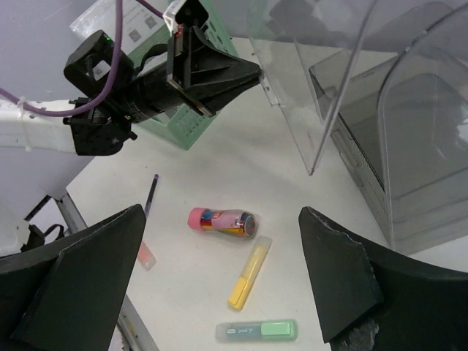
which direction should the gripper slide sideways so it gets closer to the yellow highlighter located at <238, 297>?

right

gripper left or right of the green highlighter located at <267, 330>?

left

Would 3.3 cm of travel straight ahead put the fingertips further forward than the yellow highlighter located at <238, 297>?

No.

